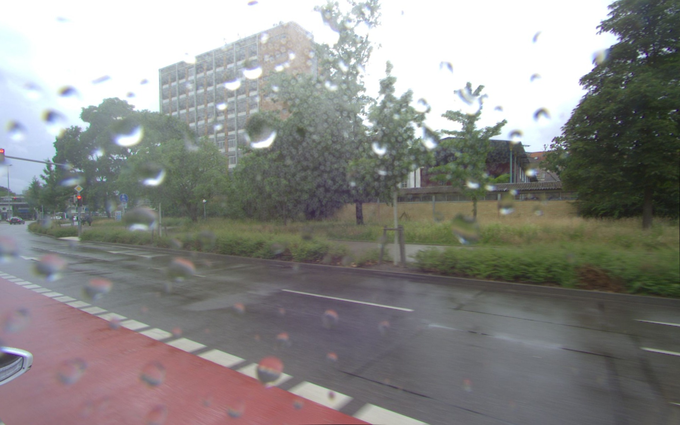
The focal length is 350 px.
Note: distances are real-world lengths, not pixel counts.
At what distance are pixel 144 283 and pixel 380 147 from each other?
693 centimetres

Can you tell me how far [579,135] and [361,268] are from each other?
13.7m

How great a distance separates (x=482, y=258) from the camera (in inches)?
344

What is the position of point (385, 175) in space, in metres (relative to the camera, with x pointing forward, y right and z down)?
(10.11, 1.31, -1.21)

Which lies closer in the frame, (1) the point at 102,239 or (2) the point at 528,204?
(1) the point at 102,239

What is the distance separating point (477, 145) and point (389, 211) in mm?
14342

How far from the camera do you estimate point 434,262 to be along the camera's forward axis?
9.11 metres

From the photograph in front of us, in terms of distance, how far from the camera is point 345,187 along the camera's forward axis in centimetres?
2184

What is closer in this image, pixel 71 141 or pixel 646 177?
pixel 646 177

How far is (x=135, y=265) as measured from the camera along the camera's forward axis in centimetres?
1128

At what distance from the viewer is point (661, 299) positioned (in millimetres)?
6338

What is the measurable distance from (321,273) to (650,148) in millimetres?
14553

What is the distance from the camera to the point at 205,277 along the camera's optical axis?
9.23m

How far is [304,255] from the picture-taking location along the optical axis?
461 inches

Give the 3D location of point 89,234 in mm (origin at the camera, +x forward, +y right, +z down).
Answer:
(23110, -16655, 991)

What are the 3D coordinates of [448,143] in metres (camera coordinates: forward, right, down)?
(19.17, 5.96, -3.99)

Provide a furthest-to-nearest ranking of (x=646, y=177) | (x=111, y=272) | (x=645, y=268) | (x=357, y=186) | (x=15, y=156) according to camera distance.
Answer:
1. (x=15, y=156)
2. (x=357, y=186)
3. (x=646, y=177)
4. (x=111, y=272)
5. (x=645, y=268)

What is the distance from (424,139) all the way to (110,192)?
58420 millimetres

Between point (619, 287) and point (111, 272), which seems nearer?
point (619, 287)

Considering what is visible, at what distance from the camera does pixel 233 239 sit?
14.0 m

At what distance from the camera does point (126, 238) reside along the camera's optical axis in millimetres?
19952

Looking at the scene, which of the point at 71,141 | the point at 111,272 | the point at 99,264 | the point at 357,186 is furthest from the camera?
the point at 71,141

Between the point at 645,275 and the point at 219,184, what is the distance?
2794cm
